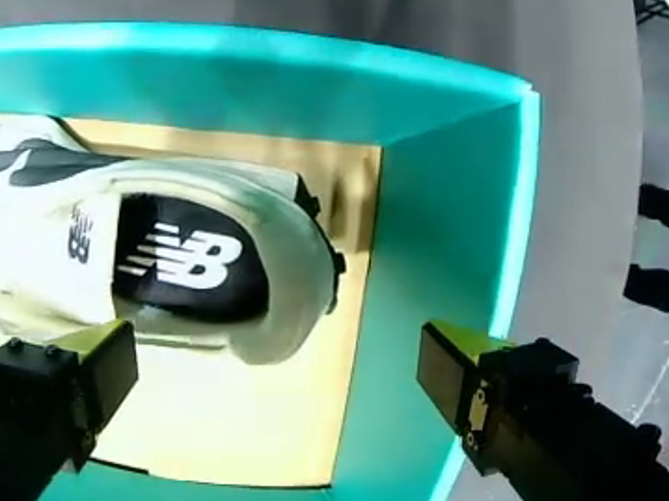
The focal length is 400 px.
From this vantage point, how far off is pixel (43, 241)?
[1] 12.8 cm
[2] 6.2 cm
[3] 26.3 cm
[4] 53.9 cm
[1] 12.8 cm
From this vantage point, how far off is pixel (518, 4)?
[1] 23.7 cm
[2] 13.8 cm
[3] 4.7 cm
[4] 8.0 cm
[1] 23.7 cm
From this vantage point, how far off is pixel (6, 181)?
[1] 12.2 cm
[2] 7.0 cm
[1] 12.2 cm
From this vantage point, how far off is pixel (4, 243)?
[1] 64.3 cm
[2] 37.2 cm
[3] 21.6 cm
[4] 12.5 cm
[4] 12.5 cm
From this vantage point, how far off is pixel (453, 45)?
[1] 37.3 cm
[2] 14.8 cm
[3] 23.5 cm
[3] 23.5 cm
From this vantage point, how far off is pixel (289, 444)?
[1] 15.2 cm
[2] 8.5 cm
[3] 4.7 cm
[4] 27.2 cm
[4] 27.2 cm
